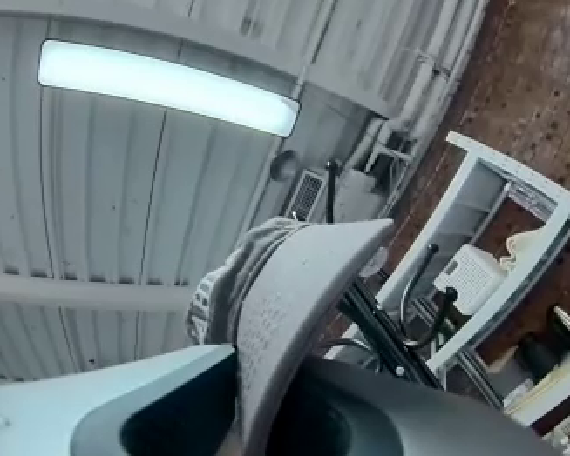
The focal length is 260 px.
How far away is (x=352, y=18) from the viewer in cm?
132.3

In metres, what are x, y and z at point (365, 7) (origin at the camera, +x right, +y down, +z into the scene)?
(0.532, -1.322, 1.306)

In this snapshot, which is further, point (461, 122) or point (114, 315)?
point (114, 315)

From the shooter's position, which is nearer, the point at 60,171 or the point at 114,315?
the point at 60,171

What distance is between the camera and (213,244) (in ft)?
6.253

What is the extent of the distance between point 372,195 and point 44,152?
2.068 meters

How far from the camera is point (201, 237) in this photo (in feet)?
5.989

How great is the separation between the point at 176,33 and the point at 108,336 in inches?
100.36

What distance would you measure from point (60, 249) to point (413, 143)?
248.3 centimetres

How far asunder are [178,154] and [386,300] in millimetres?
1397

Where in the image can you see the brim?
(286, 298)

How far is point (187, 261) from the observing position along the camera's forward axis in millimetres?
1903

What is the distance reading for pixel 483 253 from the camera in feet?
3.561

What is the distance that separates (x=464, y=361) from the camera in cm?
129.5

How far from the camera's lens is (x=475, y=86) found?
140.7 cm

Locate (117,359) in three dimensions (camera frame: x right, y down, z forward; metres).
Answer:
(-1.751, 1.451, 2.315)

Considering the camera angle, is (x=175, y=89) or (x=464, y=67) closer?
(x=175, y=89)

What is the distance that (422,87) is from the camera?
1372mm
